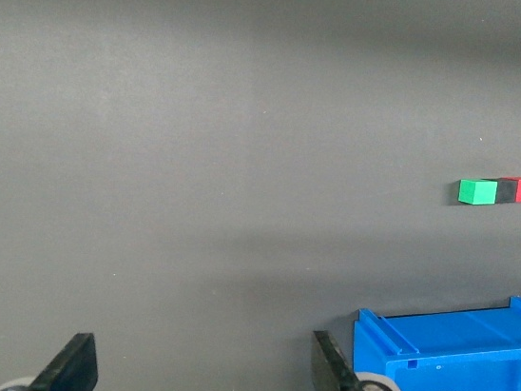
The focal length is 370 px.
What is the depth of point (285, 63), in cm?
53.3
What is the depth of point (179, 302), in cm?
59.5
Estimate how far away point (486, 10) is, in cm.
53.7
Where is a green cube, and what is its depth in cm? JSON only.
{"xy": [475, 191], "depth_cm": 56.0}
